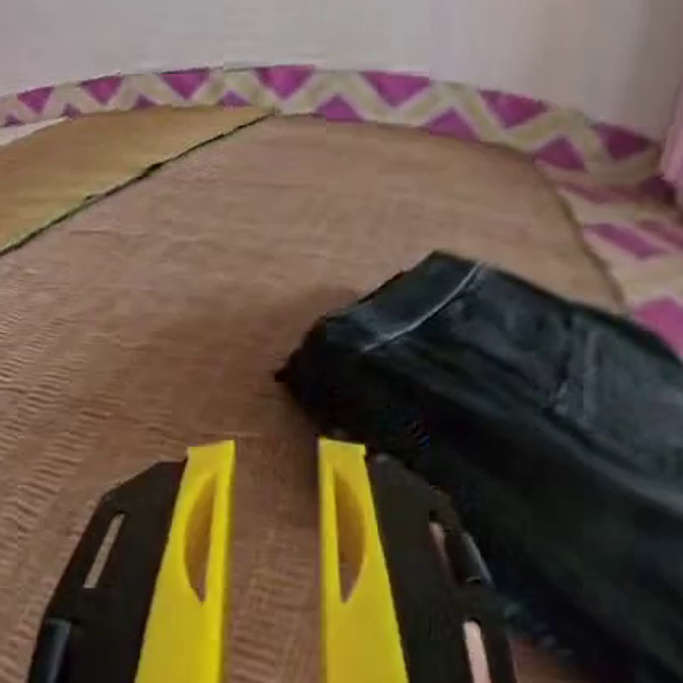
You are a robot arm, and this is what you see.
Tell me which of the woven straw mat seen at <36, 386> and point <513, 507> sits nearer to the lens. Point <513, 507>.
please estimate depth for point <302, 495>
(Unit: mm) 309 millimeters.
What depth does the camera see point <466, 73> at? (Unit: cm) 148.5 centimeters.
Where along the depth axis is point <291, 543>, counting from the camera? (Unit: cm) 27.5 centimeters.
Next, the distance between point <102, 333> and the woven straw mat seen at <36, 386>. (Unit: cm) 10.1 centimeters.
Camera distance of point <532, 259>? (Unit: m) 0.741 meters.
